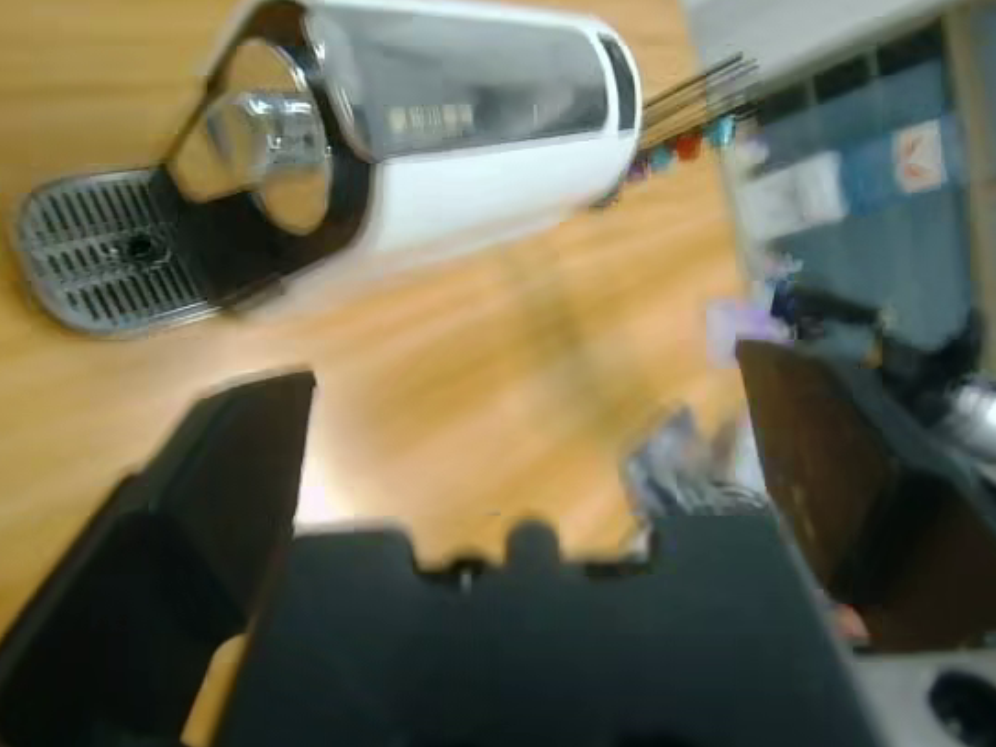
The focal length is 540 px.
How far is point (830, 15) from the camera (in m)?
1.731
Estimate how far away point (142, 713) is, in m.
0.072
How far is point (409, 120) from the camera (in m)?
0.189
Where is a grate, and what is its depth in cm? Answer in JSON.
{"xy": [107, 272], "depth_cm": 28.1}
